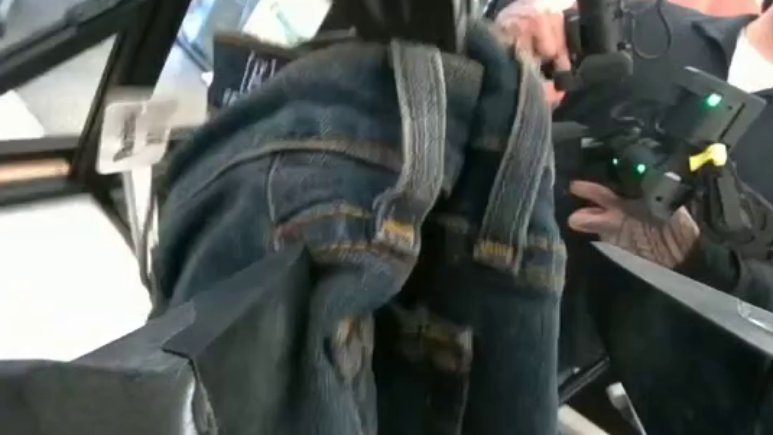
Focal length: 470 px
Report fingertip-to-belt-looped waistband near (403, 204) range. 1.8 cm
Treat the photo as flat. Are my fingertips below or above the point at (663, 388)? above
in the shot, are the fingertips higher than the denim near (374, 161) no
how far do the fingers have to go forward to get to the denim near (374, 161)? 1.0 cm
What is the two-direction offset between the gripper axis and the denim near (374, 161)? 1.8 cm to the left, then 2.3 cm up
